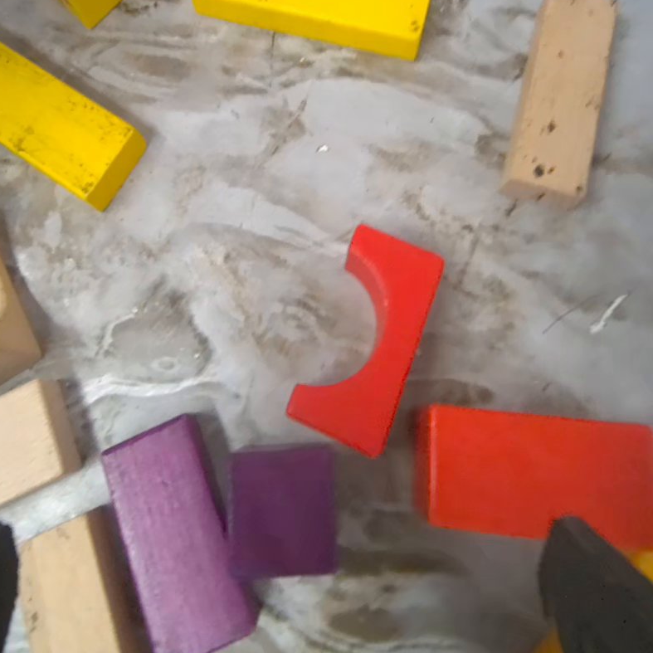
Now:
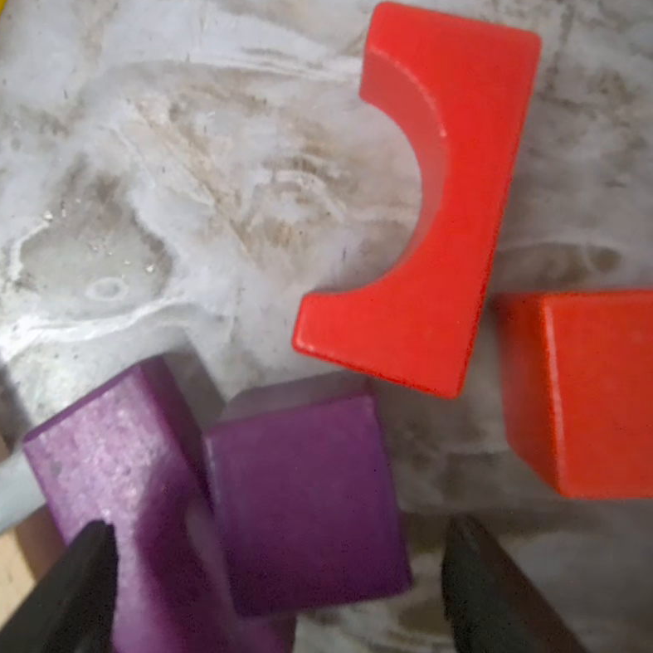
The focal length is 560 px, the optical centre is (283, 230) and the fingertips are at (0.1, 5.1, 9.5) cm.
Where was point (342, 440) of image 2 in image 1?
[310, 474]
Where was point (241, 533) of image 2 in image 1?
[241, 527]
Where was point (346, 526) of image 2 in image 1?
[304, 528]
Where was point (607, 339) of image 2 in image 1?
[464, 436]
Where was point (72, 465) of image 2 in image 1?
[132, 475]
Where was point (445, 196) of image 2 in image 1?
[382, 340]
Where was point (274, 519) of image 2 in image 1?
[262, 518]
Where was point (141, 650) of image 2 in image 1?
[157, 609]
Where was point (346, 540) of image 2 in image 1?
[303, 537]
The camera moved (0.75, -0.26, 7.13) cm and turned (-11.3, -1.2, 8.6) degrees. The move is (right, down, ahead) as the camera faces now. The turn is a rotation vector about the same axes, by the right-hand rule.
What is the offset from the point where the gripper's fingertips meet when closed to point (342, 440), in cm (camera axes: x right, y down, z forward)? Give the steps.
Match in image 1: (310, 474)
Lens distortion: small, but non-square pixels can throw off triangulation
Depth by eye: about 8.9 cm
Right of the camera: about 0.9 cm
Down from the camera: about 3.1 cm
From the fingertips = (right, down, depth) - fingertips = (0.9, 3.1, 8.9) - (0.1, 5.1, 9.5) = (0.8, -2.0, -0.6) cm
Between the fingers? no
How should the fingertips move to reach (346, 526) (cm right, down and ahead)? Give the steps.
Match in image 1: (304, 528)
Lens distortion: small, but non-square pixels can throw off triangulation
Depth by eye: about 8.8 cm
Right of the camera: about 1.0 cm
Down from the camera: about 4.4 cm
From the fingertips = (right, down, depth) - fingertips = (1.0, 4.4, 8.8) - (0.1, 5.1, 9.5) = (0.9, -0.7, -0.7) cm
Between the fingers? yes
